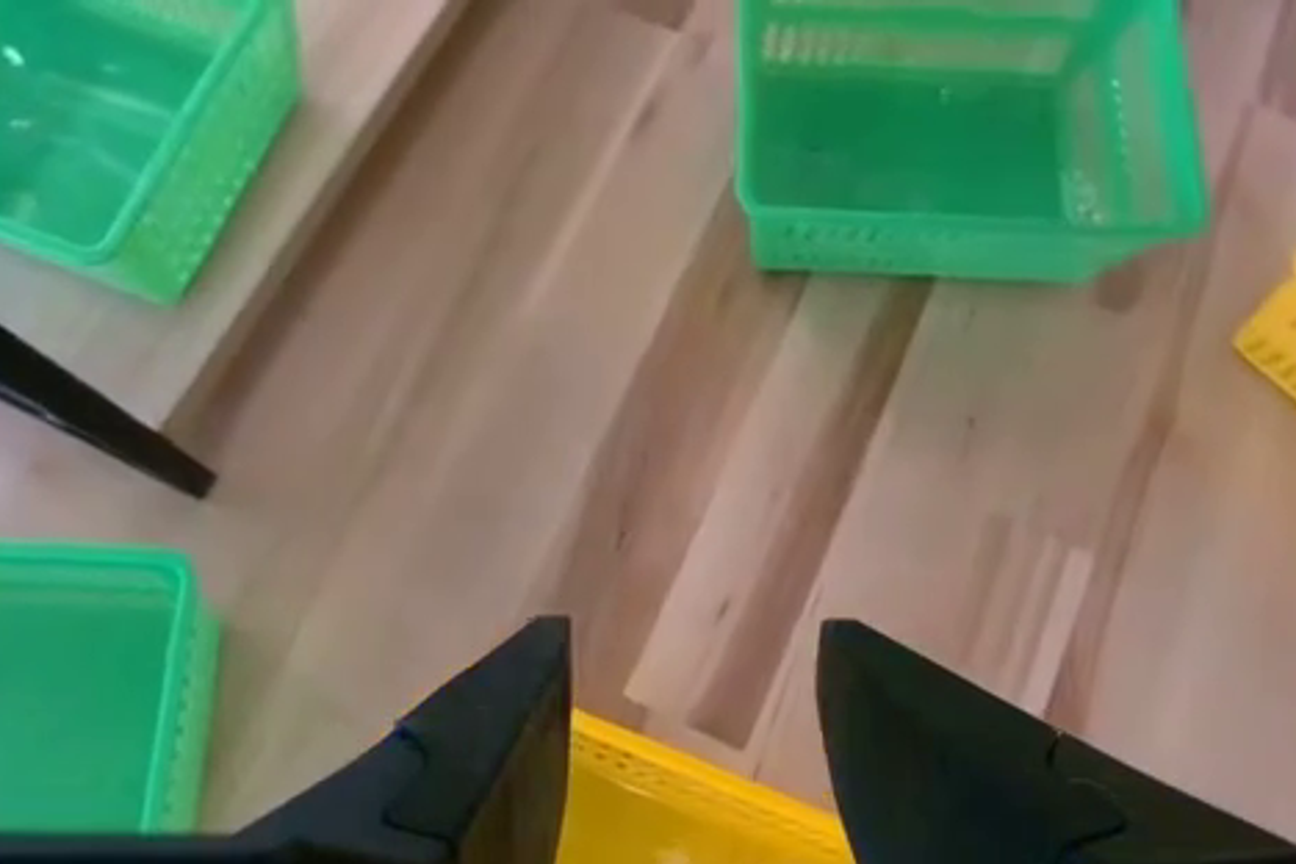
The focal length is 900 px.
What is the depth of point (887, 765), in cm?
8.5
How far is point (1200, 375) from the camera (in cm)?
33.2
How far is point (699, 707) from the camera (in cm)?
29.9
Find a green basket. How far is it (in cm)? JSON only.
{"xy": [970, 148], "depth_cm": 35.1}
